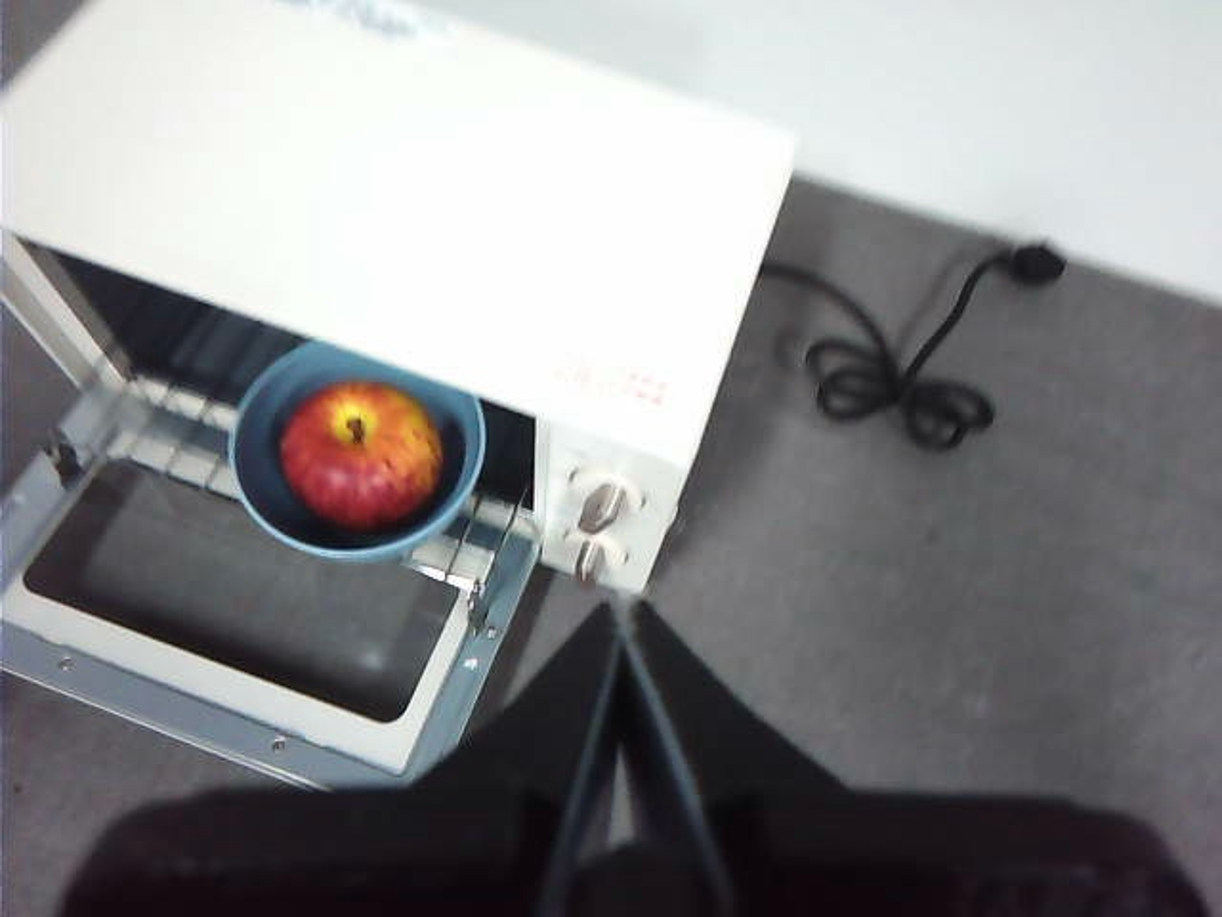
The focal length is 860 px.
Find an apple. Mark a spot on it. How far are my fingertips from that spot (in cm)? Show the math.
Where the fingertips would meet: at (625, 621), depth ≈ 13.4 cm
Apple: at (358, 444), depth ≈ 40.7 cm
Ahead = object depth − fingertip depth = 40.7 − 13.4 = 27.3 cm
Right of the fingertips ≈ -12.6 cm
Down from the fingertips ≈ -3.1 cm
Total distance = √(ahead² + right² + down²) = √(27.3² + (-12.6)² + (-3.1)²) = 30.2 cm
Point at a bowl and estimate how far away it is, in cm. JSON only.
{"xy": [316, 363], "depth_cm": 43.5}
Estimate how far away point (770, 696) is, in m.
0.526
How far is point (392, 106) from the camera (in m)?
0.423
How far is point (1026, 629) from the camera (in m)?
0.567
